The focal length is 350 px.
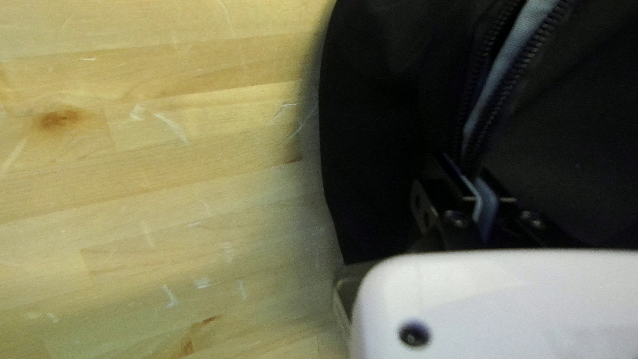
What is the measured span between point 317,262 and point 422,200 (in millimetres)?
163

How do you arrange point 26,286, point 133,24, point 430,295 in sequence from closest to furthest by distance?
point 430,295 < point 133,24 < point 26,286

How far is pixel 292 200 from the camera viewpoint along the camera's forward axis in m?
0.257

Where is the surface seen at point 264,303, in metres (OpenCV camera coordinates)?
(-0.040, 0.104, 0.280)

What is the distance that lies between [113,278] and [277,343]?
0.145 metres

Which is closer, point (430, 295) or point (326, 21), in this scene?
point (430, 295)

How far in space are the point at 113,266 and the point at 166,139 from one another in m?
0.090

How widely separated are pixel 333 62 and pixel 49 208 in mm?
181

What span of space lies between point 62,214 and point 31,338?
3.50 inches

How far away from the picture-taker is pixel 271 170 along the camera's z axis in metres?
0.242

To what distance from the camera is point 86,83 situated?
0.609ft

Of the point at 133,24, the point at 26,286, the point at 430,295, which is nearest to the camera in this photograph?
the point at 430,295

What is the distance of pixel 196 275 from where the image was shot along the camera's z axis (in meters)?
0.249

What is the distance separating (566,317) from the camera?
66 mm

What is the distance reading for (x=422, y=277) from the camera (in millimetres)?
74

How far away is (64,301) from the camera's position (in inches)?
8.69

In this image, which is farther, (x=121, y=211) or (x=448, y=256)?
(x=121, y=211)

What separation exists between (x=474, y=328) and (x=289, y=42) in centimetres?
19.4

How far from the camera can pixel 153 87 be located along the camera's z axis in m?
0.198

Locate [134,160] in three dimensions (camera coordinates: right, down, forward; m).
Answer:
(-0.107, -0.008, 0.207)

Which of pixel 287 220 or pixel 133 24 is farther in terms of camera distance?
pixel 287 220

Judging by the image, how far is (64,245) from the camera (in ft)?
0.686

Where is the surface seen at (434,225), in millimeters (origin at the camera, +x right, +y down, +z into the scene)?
(40, 18, 117)
